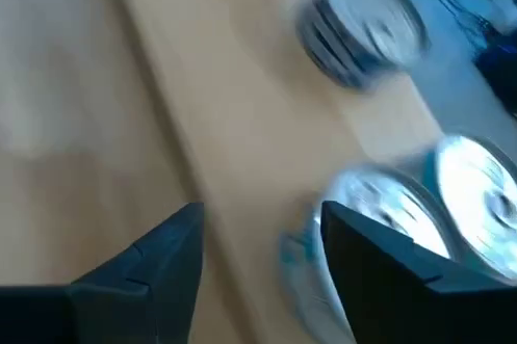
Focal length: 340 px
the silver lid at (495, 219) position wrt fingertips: right: 13.3 centimeters / down: 4.2 centimeters / forward: 6.6 centimeters
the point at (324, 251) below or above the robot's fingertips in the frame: below
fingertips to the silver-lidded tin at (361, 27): right: 6.6 centimeters / up: 5.8 centimeters / forward: 12.6 centimeters
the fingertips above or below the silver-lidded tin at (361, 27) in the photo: below
